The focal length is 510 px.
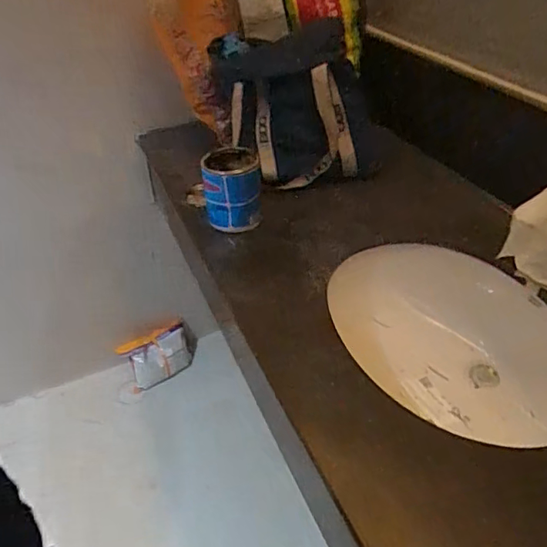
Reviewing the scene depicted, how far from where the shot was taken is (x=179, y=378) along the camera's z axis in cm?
162.1

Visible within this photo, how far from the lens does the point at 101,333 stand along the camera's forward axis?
1746mm

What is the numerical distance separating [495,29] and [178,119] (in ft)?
2.325

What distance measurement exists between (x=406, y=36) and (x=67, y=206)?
104.4cm

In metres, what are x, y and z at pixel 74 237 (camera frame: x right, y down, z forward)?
(-0.622, -0.112, 1.589)

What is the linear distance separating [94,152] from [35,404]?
31.19 inches

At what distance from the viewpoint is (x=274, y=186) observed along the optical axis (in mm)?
1035

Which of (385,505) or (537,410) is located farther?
(537,410)

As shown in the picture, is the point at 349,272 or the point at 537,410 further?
the point at 349,272

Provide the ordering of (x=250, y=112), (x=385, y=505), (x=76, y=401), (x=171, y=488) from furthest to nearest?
(x=76, y=401), (x=171, y=488), (x=250, y=112), (x=385, y=505)

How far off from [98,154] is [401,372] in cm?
97.0

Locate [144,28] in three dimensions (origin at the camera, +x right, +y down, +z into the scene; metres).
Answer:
(-0.252, -0.479, 0.994)

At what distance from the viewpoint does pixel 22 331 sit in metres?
1.633

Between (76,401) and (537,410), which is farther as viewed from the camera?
(76,401)

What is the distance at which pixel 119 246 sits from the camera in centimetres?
162.5

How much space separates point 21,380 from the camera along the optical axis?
165.8cm

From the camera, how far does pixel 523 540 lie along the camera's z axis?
56.2 cm

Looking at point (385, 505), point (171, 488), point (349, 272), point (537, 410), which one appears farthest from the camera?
point (171, 488)

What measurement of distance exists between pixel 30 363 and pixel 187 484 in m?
0.670

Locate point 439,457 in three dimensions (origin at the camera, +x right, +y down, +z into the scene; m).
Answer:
(0.197, 0.218, 0.603)

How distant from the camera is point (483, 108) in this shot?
970 millimetres

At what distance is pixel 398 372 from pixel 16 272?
1.205 metres

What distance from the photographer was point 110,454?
1.485 m
